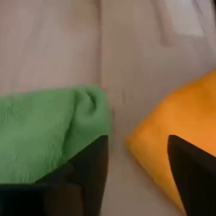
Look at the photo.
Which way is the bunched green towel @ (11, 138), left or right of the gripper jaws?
Left.
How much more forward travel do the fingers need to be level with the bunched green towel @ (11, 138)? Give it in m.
0.012 m.
